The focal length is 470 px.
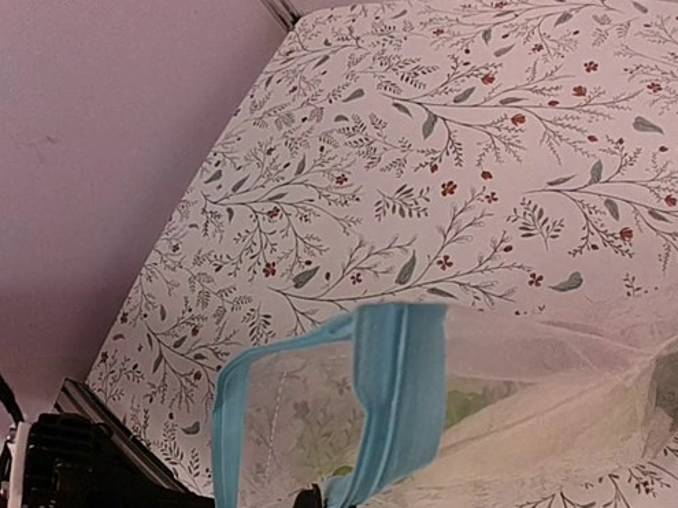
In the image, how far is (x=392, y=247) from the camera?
1.447 feet

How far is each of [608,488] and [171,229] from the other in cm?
60.1

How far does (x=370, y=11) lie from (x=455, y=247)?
17.63 inches

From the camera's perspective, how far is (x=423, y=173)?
1.523 ft

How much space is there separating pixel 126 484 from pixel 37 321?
47.6 centimetres

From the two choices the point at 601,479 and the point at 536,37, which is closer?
the point at 601,479

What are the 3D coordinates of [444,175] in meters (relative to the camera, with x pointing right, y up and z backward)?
(0.104, 0.077, -0.450)

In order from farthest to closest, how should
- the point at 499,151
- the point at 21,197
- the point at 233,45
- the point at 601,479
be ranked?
1. the point at 233,45
2. the point at 21,197
3. the point at 499,151
4. the point at 601,479

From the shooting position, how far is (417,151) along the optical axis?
481 millimetres

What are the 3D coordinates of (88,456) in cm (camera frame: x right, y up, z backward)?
(-9.1, -7.4, -14.2)

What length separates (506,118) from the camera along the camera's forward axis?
445 millimetres

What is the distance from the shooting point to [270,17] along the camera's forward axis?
0.784m

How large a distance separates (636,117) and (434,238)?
0.769 feet

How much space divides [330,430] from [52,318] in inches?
23.13

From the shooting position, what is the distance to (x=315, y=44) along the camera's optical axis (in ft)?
2.235

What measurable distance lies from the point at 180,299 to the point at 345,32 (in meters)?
0.458

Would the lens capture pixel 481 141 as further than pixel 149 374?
No

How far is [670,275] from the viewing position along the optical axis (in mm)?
301

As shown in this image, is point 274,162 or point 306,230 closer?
point 306,230

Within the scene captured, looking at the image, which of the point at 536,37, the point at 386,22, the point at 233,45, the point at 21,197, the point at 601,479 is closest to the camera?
the point at 601,479

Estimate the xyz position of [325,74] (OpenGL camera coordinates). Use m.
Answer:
(-0.018, 0.254, -0.629)

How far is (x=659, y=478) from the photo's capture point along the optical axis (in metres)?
0.243

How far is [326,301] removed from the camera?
44.8 centimetres
